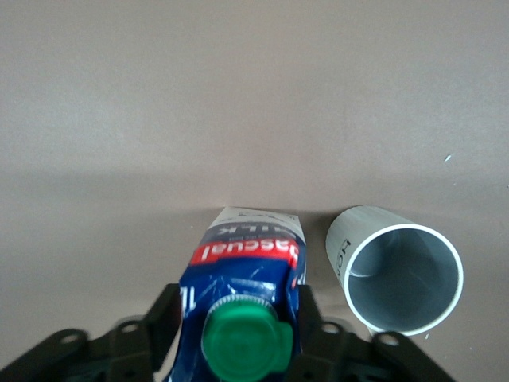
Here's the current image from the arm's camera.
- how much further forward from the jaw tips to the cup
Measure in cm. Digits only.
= 12.3
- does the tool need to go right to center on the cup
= Yes.
